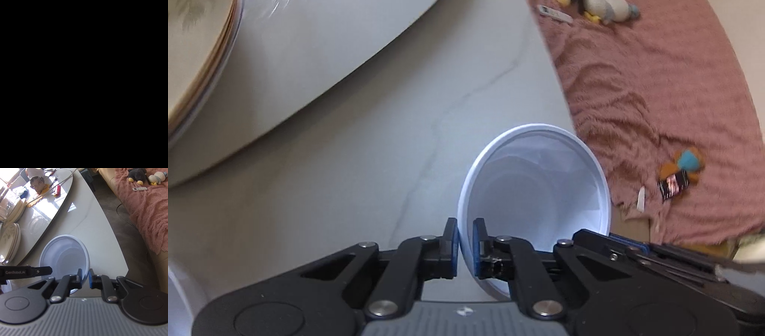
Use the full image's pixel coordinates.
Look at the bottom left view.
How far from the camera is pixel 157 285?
68.0 cm

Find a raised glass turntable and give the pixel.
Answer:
(52,205)

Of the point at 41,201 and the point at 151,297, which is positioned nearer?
the point at 151,297

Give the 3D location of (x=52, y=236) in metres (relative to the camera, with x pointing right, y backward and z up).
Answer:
(-0.105, -0.309, 0.053)

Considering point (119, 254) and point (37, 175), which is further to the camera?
point (37, 175)

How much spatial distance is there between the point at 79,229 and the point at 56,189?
24.6 cm

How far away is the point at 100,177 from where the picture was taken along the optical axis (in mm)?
1441

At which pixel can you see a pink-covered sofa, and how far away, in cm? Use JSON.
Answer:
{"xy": [158, 210], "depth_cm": 52.3}

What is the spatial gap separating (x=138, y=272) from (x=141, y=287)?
2.955 ft

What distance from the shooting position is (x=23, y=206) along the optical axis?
0.405m

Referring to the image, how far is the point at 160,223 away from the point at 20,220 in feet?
2.867

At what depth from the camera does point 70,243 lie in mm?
191

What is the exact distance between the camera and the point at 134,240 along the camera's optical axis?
91.3 cm

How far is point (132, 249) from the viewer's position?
35.34 inches

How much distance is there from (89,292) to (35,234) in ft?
0.898

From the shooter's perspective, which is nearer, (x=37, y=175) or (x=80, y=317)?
(x=80, y=317)

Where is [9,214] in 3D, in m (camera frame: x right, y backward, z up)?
(-0.411, -0.375, 0.199)

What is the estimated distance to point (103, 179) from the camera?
1.060 meters

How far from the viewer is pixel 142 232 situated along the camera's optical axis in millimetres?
603

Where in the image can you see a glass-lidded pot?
(4,205)
